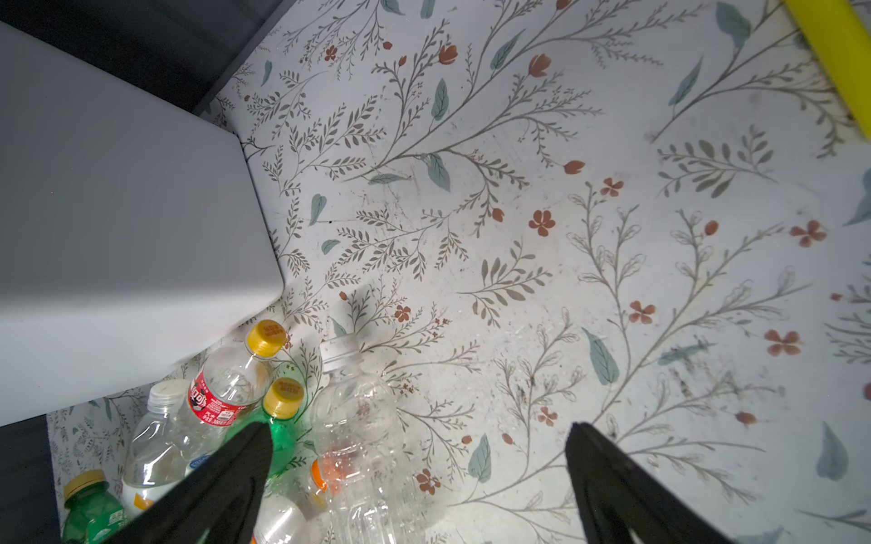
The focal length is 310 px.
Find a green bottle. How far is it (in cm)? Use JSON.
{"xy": [95, 520], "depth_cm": 29.4}
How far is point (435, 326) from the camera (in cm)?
24.6
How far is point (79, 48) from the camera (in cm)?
32.2
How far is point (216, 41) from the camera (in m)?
0.371
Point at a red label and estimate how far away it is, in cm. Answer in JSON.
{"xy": [216, 412], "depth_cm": 27.5}
